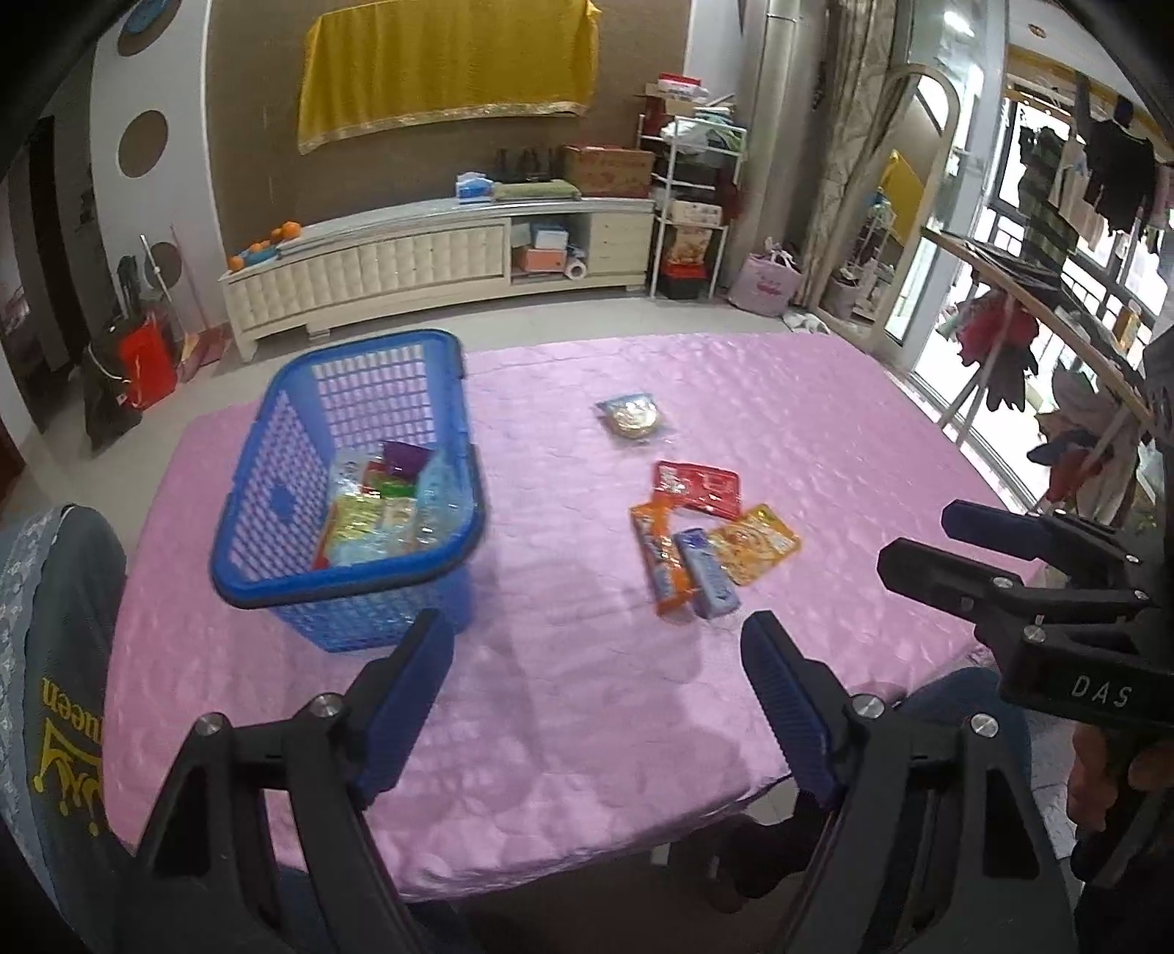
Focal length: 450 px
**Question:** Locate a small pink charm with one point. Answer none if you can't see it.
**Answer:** none

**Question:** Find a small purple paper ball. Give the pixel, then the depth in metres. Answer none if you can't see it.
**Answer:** none

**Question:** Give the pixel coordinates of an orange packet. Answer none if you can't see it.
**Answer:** (657, 551)

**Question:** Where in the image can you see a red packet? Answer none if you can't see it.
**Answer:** (698, 485)

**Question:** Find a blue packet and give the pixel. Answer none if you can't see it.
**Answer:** (706, 573)

